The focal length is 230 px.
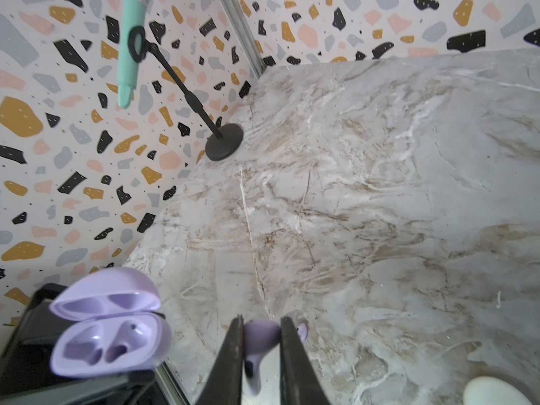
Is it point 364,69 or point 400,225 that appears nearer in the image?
point 400,225

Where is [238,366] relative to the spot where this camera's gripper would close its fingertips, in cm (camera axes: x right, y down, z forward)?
(-0.5, -0.3, -2.6)

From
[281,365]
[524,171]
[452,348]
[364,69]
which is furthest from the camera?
[364,69]

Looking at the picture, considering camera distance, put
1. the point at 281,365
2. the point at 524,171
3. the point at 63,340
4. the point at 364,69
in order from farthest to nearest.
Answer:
the point at 364,69, the point at 524,171, the point at 63,340, the point at 281,365

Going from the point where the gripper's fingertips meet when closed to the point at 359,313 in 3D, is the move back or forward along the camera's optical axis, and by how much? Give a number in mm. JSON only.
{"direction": "forward", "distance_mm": 201}

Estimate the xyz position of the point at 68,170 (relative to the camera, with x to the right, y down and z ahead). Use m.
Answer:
(-0.442, -0.066, 0.480)

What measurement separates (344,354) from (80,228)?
603 mm

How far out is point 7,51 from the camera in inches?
14.93

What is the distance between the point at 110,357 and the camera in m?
0.099

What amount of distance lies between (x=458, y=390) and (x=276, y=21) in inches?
29.68

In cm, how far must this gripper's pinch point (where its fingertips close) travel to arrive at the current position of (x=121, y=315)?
7.0

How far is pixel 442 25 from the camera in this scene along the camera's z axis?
1.437ft

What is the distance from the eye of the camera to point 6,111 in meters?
0.396

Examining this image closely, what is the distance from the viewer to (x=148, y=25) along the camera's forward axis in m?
0.514

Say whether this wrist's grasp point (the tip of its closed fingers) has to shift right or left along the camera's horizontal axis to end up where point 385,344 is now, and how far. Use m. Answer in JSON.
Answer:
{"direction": "right", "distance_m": 0.139}

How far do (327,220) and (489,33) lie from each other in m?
0.427

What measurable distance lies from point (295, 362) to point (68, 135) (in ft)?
2.024

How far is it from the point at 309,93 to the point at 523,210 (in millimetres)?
437

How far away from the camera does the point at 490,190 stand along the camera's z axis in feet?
0.999

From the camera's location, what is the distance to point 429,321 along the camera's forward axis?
0.265 m

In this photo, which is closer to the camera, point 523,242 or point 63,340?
point 63,340

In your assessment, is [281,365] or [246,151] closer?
[281,365]

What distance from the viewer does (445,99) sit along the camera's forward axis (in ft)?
1.307

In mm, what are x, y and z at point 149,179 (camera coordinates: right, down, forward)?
(-331, -61, 609)

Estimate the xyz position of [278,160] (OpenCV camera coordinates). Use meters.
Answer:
(0.017, -0.087, 0.496)

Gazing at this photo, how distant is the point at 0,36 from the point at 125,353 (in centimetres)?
57.9

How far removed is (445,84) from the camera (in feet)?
1.357
